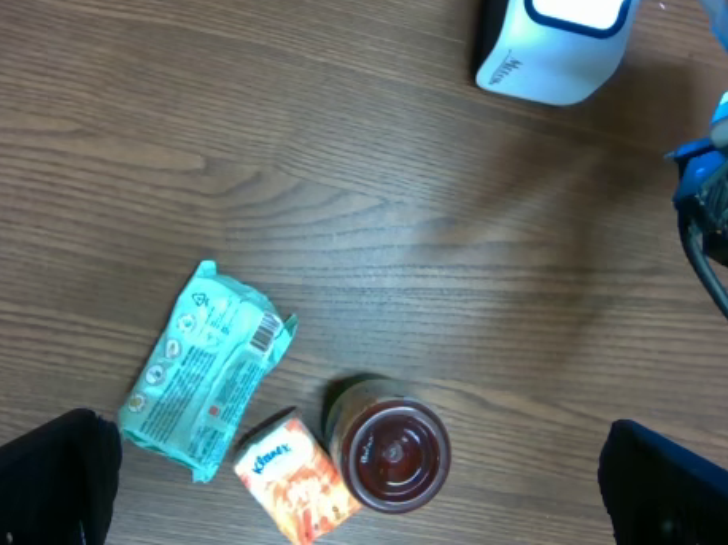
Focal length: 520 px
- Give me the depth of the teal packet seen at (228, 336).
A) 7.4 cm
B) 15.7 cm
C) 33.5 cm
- C
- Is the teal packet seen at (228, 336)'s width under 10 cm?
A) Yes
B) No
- A
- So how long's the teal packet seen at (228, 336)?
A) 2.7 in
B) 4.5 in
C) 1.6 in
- B
